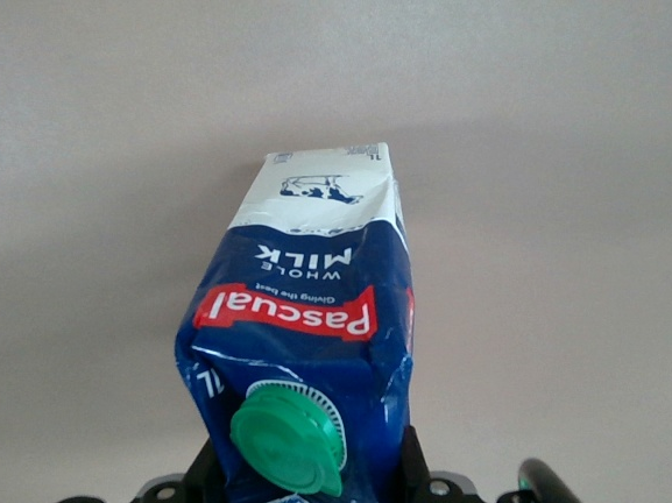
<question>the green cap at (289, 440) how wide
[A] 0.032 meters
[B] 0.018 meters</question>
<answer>[A]</answer>
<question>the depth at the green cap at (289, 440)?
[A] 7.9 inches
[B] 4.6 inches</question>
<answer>[B]</answer>
